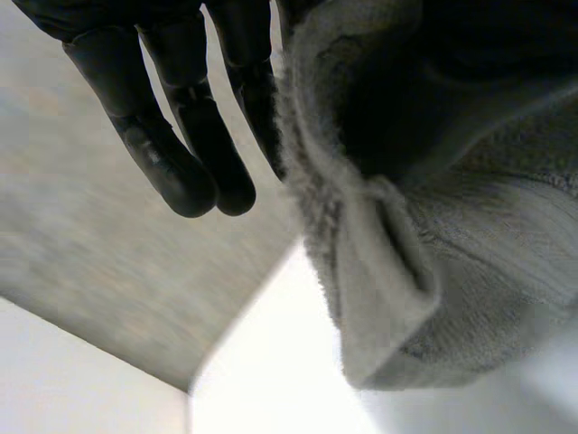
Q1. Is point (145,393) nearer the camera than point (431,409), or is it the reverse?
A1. Point (431,409)

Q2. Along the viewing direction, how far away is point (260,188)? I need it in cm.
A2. 60.8 cm

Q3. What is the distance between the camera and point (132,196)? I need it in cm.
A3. 54.7 cm

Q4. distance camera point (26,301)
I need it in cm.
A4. 52.6 cm

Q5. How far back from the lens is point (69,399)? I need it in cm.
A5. 44.5 cm

